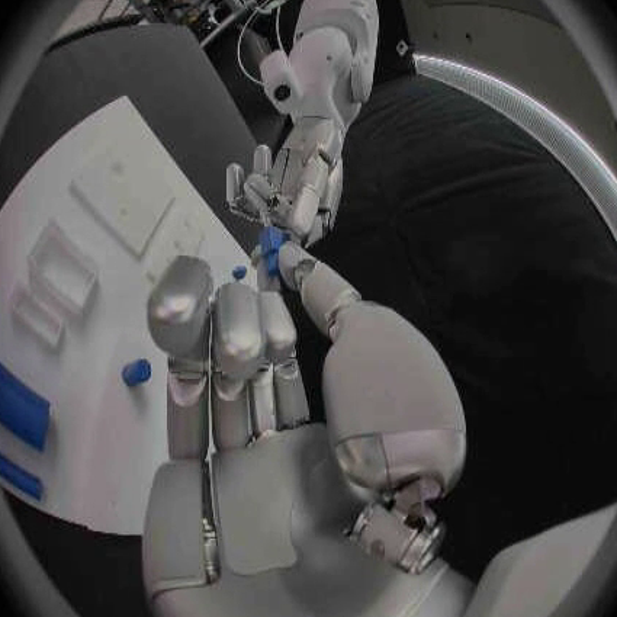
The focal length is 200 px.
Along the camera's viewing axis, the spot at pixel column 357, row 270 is 85.3 centimeters out.
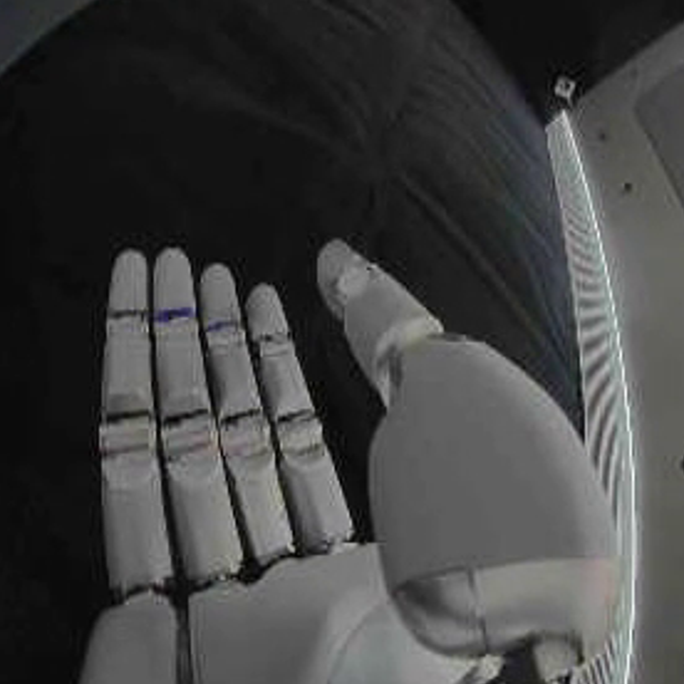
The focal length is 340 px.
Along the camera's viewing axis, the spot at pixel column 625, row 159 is 138.9 centimeters out.
